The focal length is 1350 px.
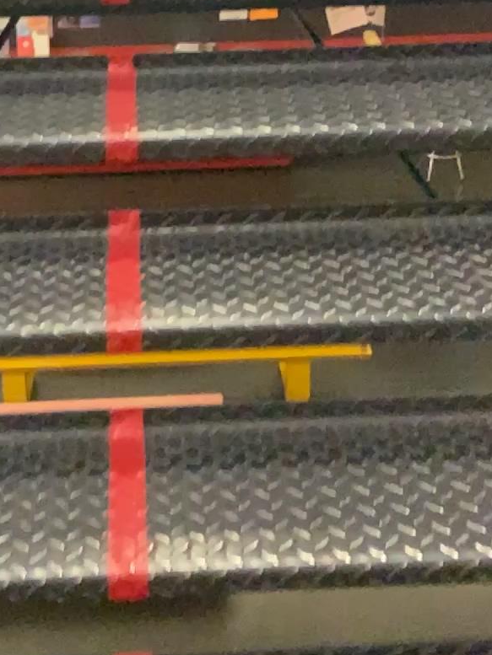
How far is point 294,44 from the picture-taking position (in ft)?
7.44

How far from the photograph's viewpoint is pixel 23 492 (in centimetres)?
179

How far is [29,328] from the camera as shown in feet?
6.08

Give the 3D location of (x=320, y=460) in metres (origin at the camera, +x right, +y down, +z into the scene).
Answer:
(0.10, 0.18, 1.87)

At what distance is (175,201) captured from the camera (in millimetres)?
2128

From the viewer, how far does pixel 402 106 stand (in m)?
2.13

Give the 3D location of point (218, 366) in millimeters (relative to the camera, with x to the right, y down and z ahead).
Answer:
(-37, 53, 1891)

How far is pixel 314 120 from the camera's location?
6.98 ft

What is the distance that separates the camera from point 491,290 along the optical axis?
1.91 metres

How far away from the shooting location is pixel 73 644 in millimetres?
1741

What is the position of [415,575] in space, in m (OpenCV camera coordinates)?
(0.21, 0.30, 1.71)

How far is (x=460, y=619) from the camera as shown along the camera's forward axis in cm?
175
